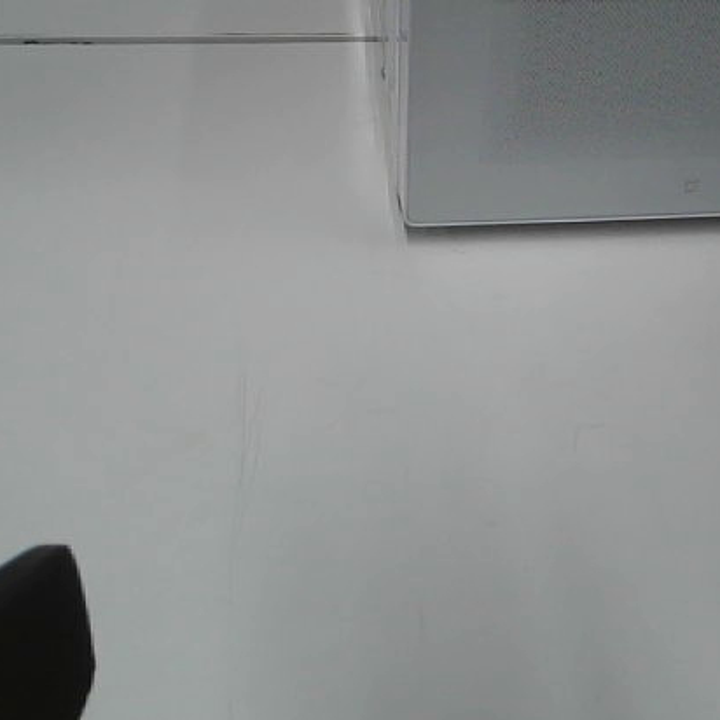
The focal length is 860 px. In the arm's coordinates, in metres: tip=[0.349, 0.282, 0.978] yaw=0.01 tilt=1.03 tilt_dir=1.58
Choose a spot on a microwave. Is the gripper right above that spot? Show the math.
Microwave: pixel (528, 109)
Where the gripper would land: below the picture
Error right in the picture ≈ 0.055 m
Error up in the picture ≈ 0.356 m
Picture right, in the arm's axes = (cos(yaw), sin(yaw)) = (cos(0.01), sin(0.01)) = (1.000, 0.010)
Picture up, in the arm's axes = (-sin(yaw), cos(yaw)) = (-0.010, 1.000)
Move = error right × picture right + error up × picture up = 0.055 × (1.000, 0.010) + 0.356 × (-0.010, 1.000) = (0.051, 0.357) m
Target = tip + move = (0.349, 0.282) + (0.051, 0.357) = (0.400, 0.639) m
Length of the move = √(0.051² + 0.357²) = 0.361 m
Lined up (within 0.02 m)? 0.361 ≥ 0.02, so no
